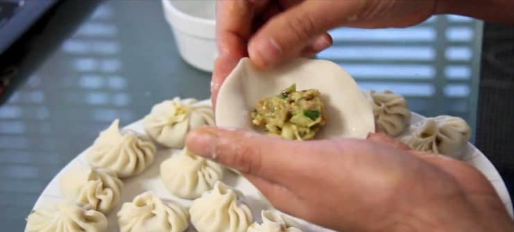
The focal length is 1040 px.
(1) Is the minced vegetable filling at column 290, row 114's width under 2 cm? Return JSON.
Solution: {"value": false}
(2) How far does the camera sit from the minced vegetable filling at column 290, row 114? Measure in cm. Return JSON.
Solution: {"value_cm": 58.2}
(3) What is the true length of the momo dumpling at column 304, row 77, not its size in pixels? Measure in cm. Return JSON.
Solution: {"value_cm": 8.6}
